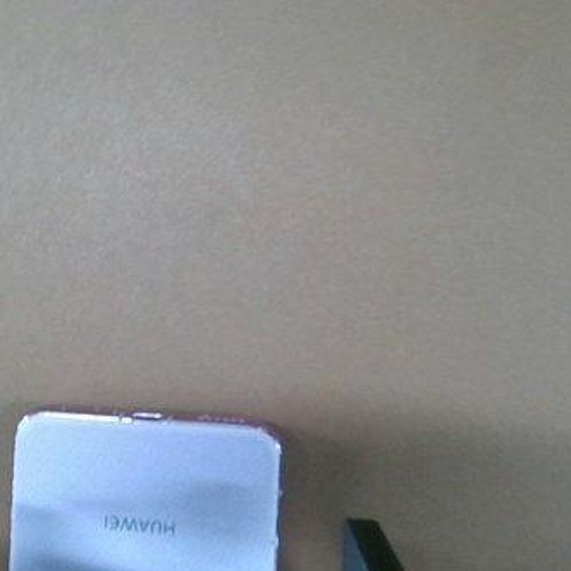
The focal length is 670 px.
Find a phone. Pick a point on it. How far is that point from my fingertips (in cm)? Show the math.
Where the fingertips would meet: at (153, 535), depth ≈ 16.4 cm
Phone: at (145, 509), depth ≈ 18.2 cm
Ahead = object depth - fingertip depth = 18.2 - 16.4 = 1.8 cm
Right of the fingertips ≈ -0.3 cm
Down from the fingertips ≈ 0.0 cm
Distance = √(ahead² + right² + down²) = √(1.8² + (-0.3)² + 0.0²) = 1.8 cm
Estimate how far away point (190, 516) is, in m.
0.18
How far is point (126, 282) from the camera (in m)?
0.20
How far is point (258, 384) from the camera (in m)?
0.20
